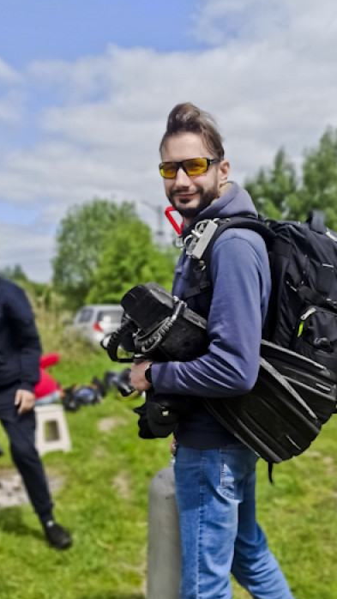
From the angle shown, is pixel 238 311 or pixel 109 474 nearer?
pixel 238 311

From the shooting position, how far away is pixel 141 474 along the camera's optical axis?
263 inches

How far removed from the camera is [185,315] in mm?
2194

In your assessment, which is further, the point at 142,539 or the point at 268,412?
the point at 142,539

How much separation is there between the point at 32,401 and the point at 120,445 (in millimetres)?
3771

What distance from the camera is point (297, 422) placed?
2180mm

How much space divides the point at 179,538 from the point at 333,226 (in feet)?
22.9

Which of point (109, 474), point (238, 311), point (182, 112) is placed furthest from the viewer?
point (109, 474)

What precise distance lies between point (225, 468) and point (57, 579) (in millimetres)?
2328

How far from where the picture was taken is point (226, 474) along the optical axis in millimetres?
2329

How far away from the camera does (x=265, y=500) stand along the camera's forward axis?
564 cm

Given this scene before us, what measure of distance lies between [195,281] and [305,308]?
1.50ft

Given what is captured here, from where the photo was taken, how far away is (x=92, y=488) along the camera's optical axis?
240 inches

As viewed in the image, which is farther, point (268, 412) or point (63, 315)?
point (63, 315)

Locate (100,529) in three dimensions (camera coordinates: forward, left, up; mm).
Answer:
(4925, 590, -1995)

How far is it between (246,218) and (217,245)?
0.57 feet

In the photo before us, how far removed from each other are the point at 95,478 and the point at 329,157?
32.3 feet

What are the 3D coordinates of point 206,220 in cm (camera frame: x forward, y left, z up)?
(228, -15, 30)

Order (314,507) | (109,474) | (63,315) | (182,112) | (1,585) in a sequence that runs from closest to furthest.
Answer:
(182,112)
(1,585)
(314,507)
(109,474)
(63,315)

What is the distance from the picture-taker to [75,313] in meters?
22.0

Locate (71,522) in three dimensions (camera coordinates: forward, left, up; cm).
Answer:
(508, 87, -198)

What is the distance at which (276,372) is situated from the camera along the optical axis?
7.00ft

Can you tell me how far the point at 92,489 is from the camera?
607 cm
